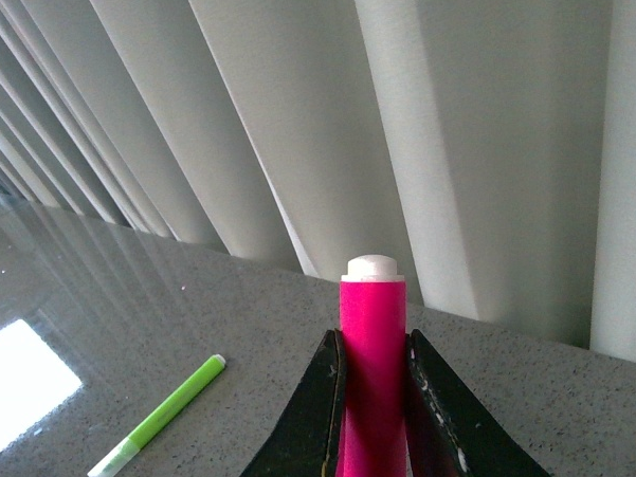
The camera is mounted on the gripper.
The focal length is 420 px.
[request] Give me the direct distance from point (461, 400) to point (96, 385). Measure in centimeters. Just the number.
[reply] 47.2
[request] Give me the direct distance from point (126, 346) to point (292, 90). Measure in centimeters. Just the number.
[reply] 35.2
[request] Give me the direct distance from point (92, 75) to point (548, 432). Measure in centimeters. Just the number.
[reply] 56.9
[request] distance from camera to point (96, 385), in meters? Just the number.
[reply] 0.445
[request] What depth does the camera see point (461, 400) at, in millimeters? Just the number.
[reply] 72
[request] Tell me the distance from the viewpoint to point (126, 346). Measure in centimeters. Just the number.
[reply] 49.0
